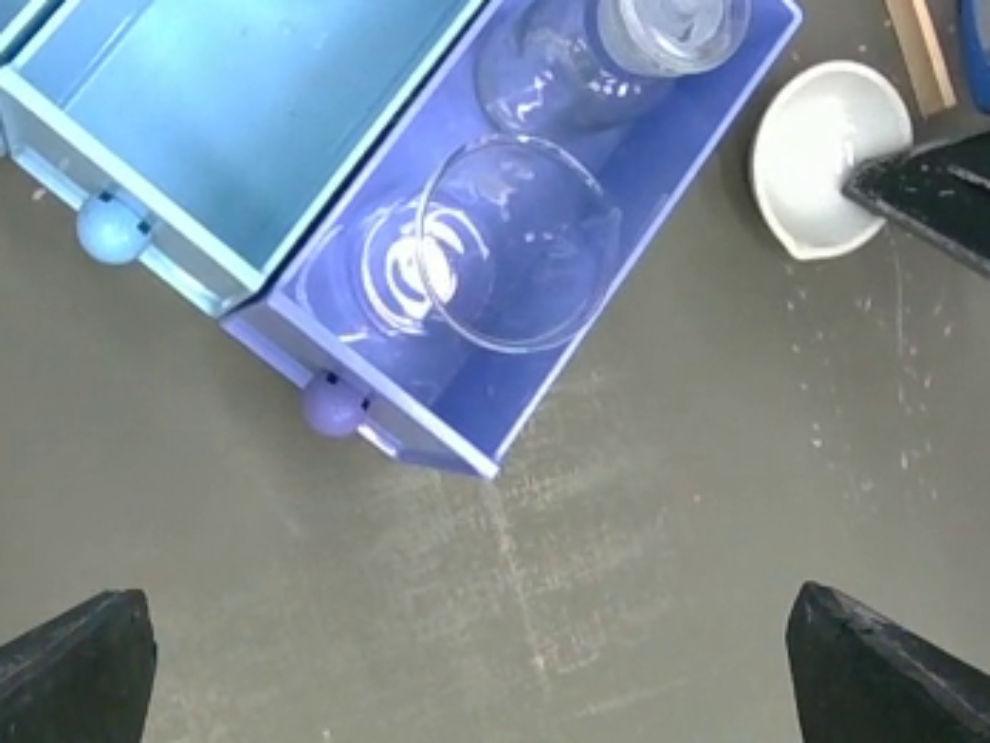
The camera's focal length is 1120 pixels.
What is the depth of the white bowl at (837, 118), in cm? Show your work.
True span ~ 7.0 cm
Edges: (792, 253), (860, 66)
Span in pixels = sqrt((860 - 792)**2 + (253 - 66)**2) = 199 px
Depth = focal length * true span / span in pixels = 1120 * 7.0 / 199 = 39.4 cm
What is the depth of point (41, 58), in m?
0.27
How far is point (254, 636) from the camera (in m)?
0.35
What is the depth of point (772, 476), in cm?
41.0
